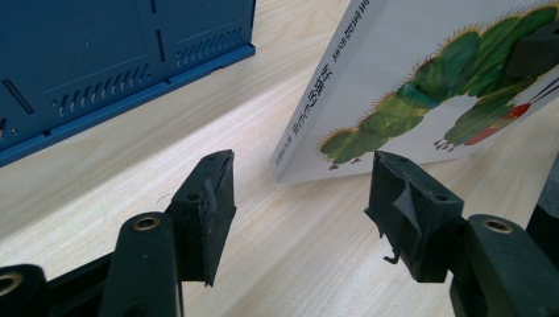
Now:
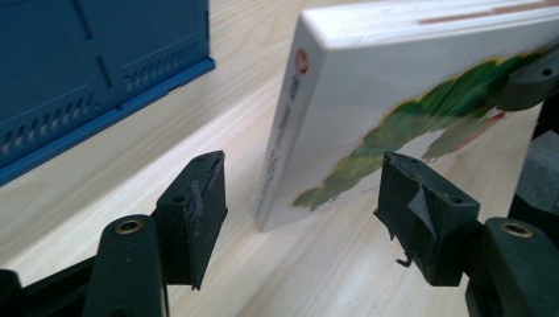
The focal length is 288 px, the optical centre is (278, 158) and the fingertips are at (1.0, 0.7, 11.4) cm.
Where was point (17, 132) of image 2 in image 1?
[84, 92]
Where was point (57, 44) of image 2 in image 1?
[128, 14]
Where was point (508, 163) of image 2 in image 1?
[535, 166]
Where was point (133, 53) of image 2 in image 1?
[187, 31]
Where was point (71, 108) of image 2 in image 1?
[129, 76]
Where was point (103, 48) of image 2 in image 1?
[163, 22]
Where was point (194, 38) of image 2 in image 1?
[239, 24]
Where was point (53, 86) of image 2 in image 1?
[118, 52]
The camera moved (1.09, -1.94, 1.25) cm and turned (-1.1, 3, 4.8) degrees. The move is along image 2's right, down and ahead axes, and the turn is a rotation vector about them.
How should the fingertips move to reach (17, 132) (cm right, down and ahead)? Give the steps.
Same point in image 1: (84, 92)
Lens distortion: small
Without the rotation = (84, 92) rotated by (1.1, -3, -4.8) degrees = (55, 101)
Disparity in x = 55 − 17 = 38 px
Pixels from centre = 55 − 278 = -223 px
Depth = (focal length × move right − pixels from centre × move ahead) / disparity = (288 × 1.09 − (-223) × 1.25) / 38 = (313.92 − (-278.75)) / 38 = 592.67 / 38 = 15.6 cm
Right of the camera ≈ -14.3 cm
Down from the camera ≈ -1.4 cm
From the fingertips = (right, down, depth) − fingertips = (-14.3, -1.4, 15.6) − (1.0, 0.7, 11.4) = (-15.3, -2.1, 4.2) cm
Would closing now pinch that exact spot? no
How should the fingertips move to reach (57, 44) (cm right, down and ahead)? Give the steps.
Same point in image 1: (128, 14)
Lens distortion: small
Without the rotation = (128, 14) rotated by (1.1, -3, -4.8) degrees = (94, 17)
Disparity in x = 94 − 57 = 37 px
Pixels from centre = 94 − 278 = -184 px
Depth = (focal length × move right − pixels from centre × move ahead) / disparity = (288 × 1.09 − (-184) × 1.25) / 37 = (313.92 − (-230)) / 37 = 543.92 / 37 = 14.7 cm
Right of the camera ≈ -11.5 cm
Down from the camera ≈ -5.9 cm
From the fingertips = (right, down, depth) − fingertips = (-11.5, -5.9, 14.7) − (1.0, 0.7, 11.4) = (-12.5, -6.6, 3.3) cm
Would closing now pinch that exact spot? no
